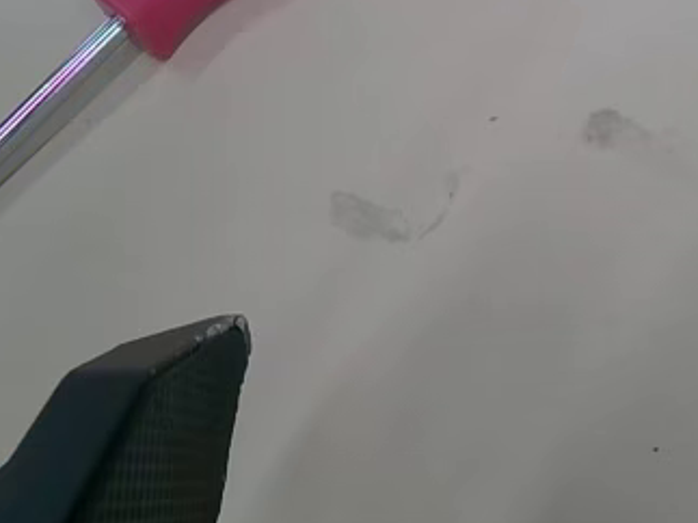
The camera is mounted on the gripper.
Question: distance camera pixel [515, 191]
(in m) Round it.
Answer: 0.17 m

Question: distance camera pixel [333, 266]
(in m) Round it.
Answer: 0.18 m

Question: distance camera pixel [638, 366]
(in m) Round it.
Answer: 0.15 m

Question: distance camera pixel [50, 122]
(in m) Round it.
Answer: 0.21 m

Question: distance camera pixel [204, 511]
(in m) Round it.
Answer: 0.09 m

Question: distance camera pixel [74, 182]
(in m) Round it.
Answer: 0.20 m

